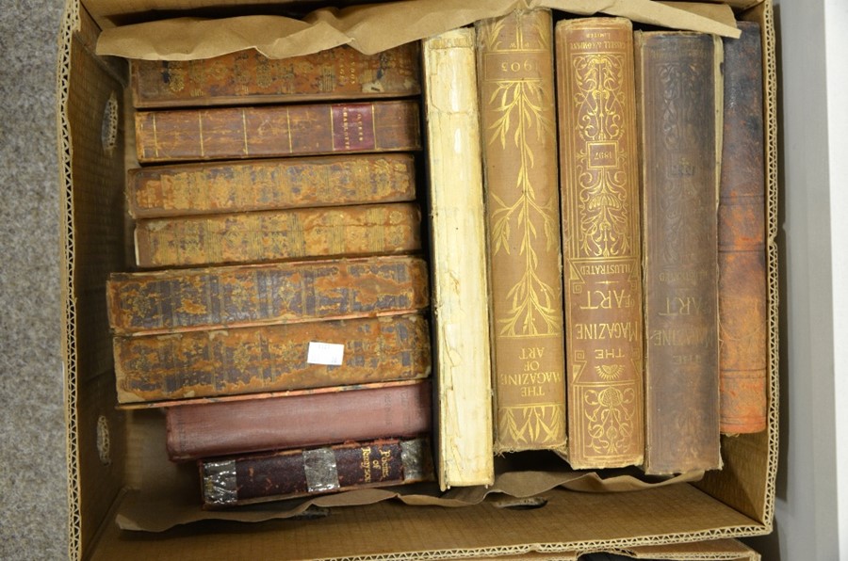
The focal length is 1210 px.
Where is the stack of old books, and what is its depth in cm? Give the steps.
Pixel: (281, 273)
Edges: (266, 58), (292, 495)
Apparent size = sqrt((292 - 266)^2 + (495 - 58)^2) = 438 px
Actual size ≈ 32.5 cm
Distance from the camera = focal length * actual size / apparent size = 1210 * 32.5 / 438 = 89.8 cm
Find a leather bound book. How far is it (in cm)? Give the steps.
Pixel: (460, 261)
Edges: (448, 31), (467, 483)
Apparent size = sqrt((467 - 448)^2 + (483 - 31)^2) = 452 px
Actual size ≈ 32.5 cm
Distance from the camera = focal length * actual size / apparent size = 1210 * 32.5 / 452 = 87.0 cm
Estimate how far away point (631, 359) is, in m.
0.885
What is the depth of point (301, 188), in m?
0.900
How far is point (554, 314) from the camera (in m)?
0.886
